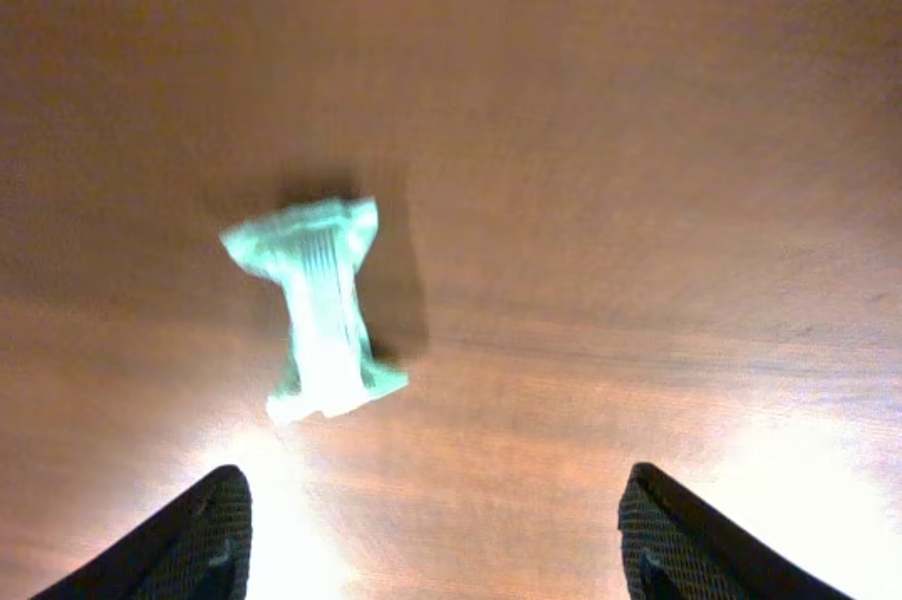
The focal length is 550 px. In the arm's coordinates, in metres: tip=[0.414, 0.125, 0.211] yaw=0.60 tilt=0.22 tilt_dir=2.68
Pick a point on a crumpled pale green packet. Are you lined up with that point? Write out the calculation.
Crumpled pale green packet: pixel (321, 309)
Where the gripper would land: (499, 264)
Gap right in the image ≈ -0.087 m
Gap up in the image ≈ -0.018 m
Image right, in the arm's axes = (cos(yaw), sin(yaw)) = (cos(0.60), sin(0.60)) = (0.825, 0.565)
Image up, in the arm's axes = (-sin(yaw), cos(yaw)) = (-0.565, 0.825)
Move = gap right × image right + gap up × image up = -0.087 × (0.825, 0.565) + (-0.018) × (-0.565, 0.825) = (-0.062, -0.064) m
Goal = tip + move = (0.414, 0.125) + (-0.062, -0.064) = (0.352, 0.061) m
Length of the move = √((-0.062)² + (-0.064)²) = 0.089 m
Lined up (within 0.02 m)? 0.089 ≥ 0.02, so no
